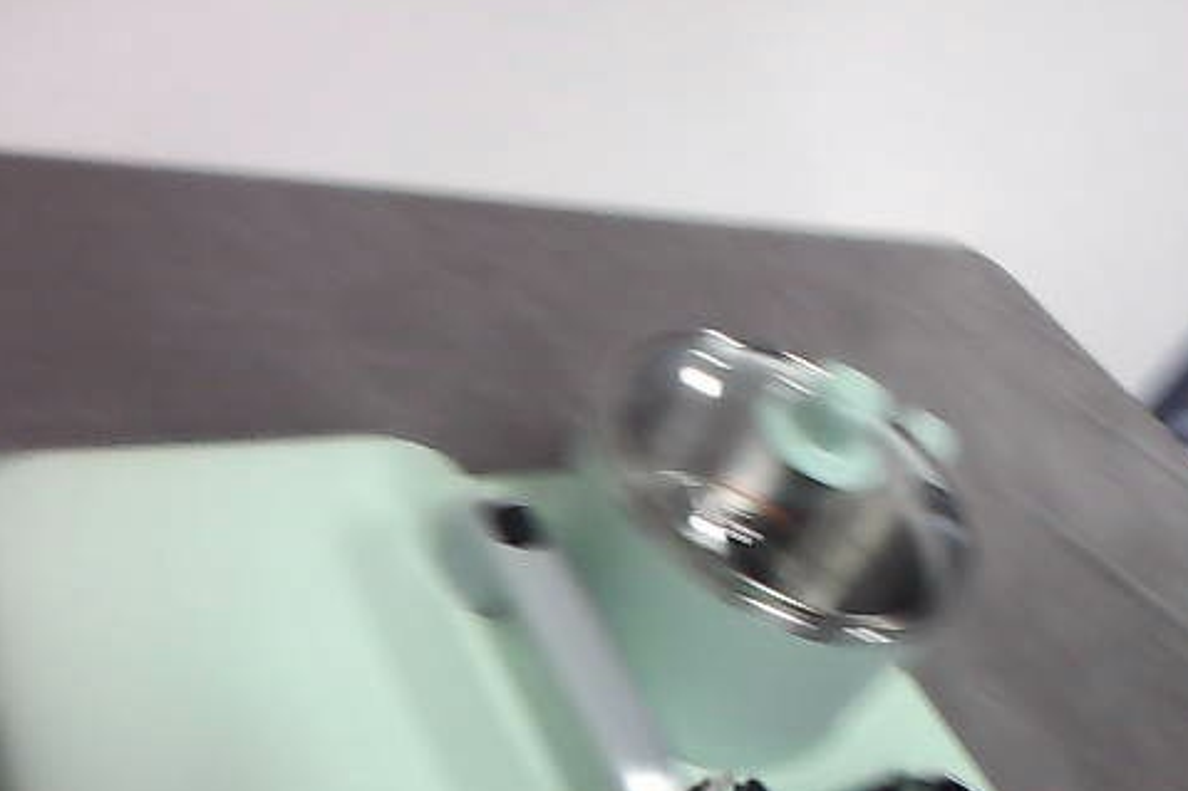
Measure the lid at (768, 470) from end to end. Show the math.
Physical size ~ 15.7 cm
Endpoints: (613, 386), (964, 576)
Apparent size = sqrt((964 - 613)**2 + (576 - 386)**2) = 399 px
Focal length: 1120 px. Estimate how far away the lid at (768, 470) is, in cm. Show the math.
Distance = focal length * physical size / apparent size = 1120 * 15.7 / 399 = 44.1 cm
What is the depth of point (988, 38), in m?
0.893
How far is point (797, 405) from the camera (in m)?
0.411
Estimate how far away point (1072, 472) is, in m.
0.870
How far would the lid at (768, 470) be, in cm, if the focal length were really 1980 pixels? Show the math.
Distance = focal length * physical size / apparent size = 1980 * 15.7 / 399 = 77.9 cm
